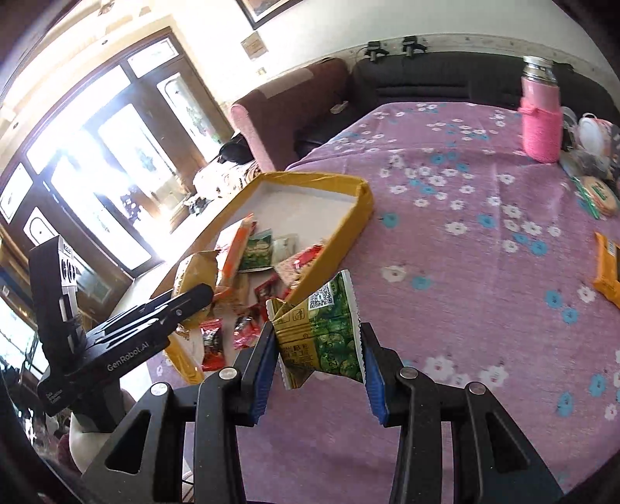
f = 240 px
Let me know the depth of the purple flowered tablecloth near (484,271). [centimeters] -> approximately 19.5 centimeters
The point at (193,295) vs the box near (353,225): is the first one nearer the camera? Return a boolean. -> true
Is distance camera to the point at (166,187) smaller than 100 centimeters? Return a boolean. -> false
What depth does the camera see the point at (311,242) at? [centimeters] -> approximately 30.9 centimeters
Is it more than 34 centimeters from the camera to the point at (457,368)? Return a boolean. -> false
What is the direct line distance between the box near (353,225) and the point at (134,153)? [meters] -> approximately 3.135 meters
